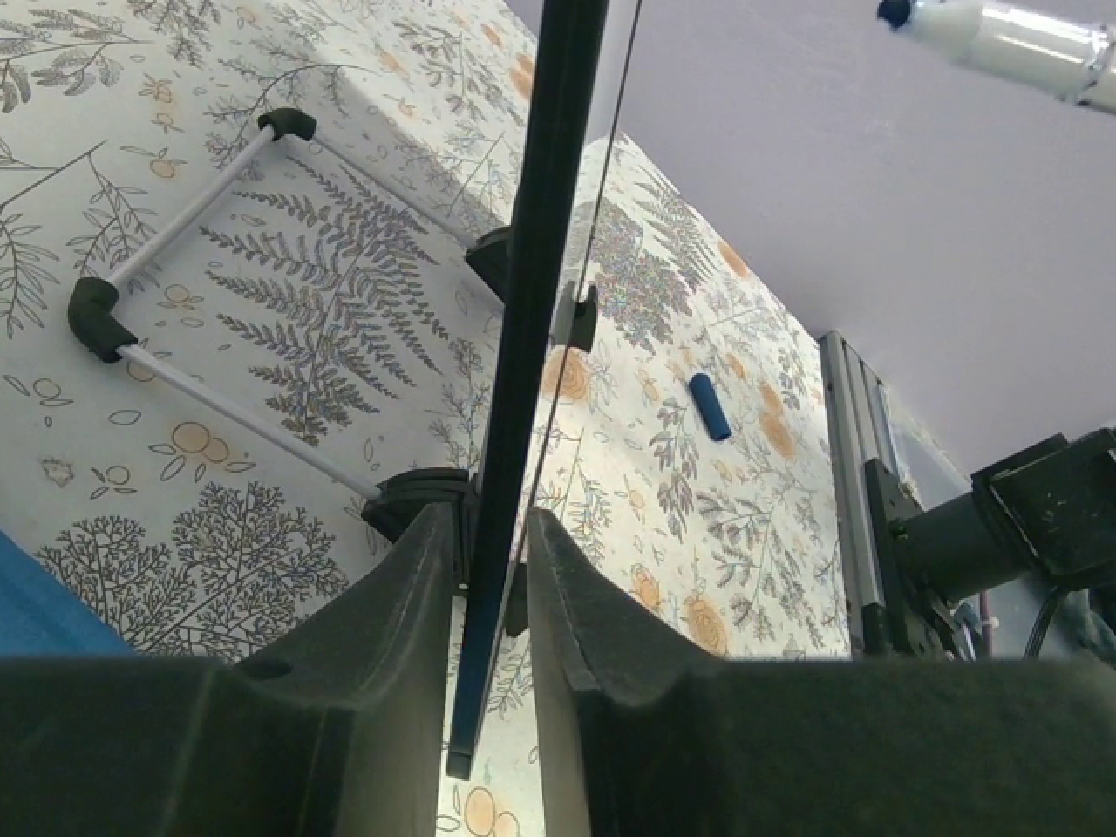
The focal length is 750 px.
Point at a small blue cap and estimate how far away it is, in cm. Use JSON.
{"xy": [708, 407], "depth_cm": 45.7}
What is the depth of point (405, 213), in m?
0.353
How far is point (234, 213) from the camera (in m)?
0.275
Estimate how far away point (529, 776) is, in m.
0.230
